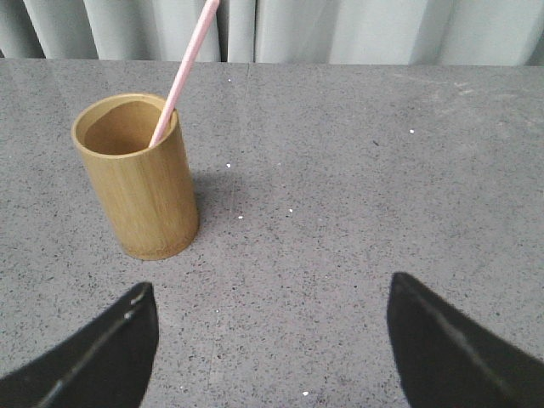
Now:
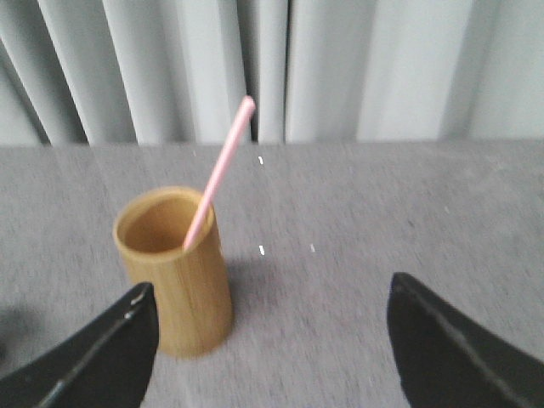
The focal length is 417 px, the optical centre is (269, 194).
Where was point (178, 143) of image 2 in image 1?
[143, 61]
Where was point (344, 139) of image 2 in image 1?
[316, 62]
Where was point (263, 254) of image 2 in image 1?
[229, 168]
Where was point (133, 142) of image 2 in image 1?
[94, 59]
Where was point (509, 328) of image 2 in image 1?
[459, 235]
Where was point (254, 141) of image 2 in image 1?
[223, 62]
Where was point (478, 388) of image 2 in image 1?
on the gripper
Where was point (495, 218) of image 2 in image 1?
[456, 138]
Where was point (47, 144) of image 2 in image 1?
[1, 57]
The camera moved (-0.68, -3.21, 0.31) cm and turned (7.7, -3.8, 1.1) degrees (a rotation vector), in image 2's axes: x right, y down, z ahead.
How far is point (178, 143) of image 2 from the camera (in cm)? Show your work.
Match in image 1: (143, 61)
Lens distortion: small
Corrected for the turn = (143, 61) rotated by (-7.7, 3.8, -1.1) degrees = (174, 124)
Shift in y = 124 − 143 = -19 px
Pixels from centre = 124 − 194 = -70 px
Depth = (focal length × move down − pixels from centre × move ahead) ÷ shift = (417 × (-3.21) − (-70) × 0.31) ÷ (-19) = (-1338.57 − (-21.7)) ÷ (-19) = -1316.87 ÷ (-19) = 69.3 cm
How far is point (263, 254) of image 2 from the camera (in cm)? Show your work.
Match in image 1: (229, 168)
Lens distortion: small
Corrected for the turn = (229, 168) rotated by (-7.7, 3.8, -1.1) degrees = (257, 225)
Shift in y = 225 − 254 = -29 px
Pixels from centre = 225 − 194 = 31 px
Depth = (focal length × move down − pixels from centre × move ahead) ÷ shift = (417 × (-3.21) − 31 × 0.31) ÷ (-29) = (-1338.57 − 9.61) ÷ (-29) = -1348.18 ÷ (-29) = 46.5 cm
